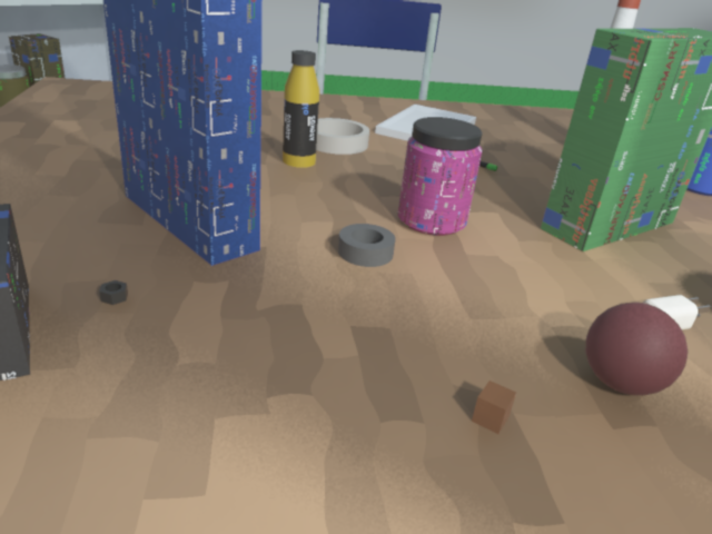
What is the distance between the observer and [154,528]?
30.0cm

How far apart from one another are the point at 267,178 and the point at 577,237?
1.214 ft

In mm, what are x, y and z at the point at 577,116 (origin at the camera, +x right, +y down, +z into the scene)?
(226, -154, 593)

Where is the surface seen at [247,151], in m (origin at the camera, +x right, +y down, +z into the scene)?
(-0.094, -0.100, 0.503)

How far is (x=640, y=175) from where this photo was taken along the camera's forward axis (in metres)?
0.615

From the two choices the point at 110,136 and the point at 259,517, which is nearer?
the point at 259,517

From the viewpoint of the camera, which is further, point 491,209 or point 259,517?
point 491,209

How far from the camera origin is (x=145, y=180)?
58.7 cm

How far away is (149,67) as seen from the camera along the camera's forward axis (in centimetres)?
50.9

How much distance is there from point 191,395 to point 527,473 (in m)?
0.220

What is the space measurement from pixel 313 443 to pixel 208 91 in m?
0.277

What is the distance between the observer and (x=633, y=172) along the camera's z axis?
1.985 feet

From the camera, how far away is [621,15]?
0.844 m

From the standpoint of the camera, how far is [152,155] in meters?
0.556

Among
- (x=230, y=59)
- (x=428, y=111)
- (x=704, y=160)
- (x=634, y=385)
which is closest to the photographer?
(x=634, y=385)

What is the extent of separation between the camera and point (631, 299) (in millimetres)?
546

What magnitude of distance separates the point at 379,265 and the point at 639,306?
232mm
